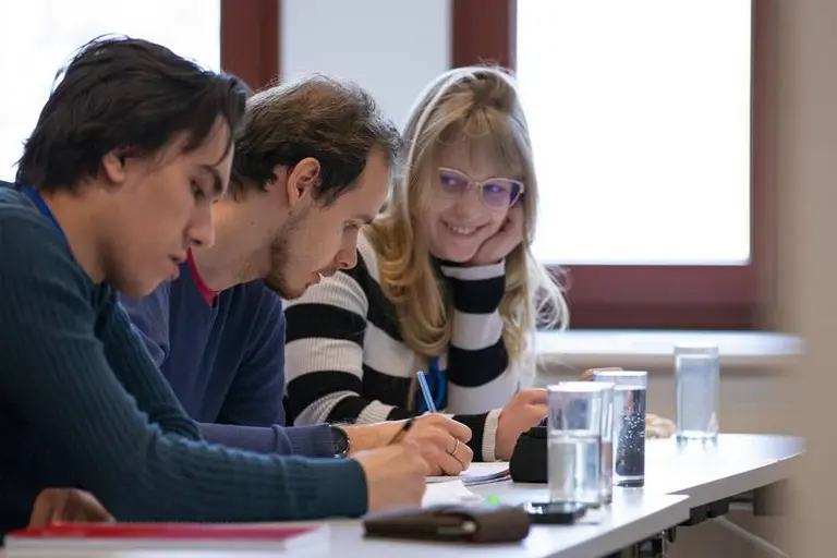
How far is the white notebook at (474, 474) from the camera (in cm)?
606.1
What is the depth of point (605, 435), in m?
5.762
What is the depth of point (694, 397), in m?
6.607
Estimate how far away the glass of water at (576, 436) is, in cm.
569.5
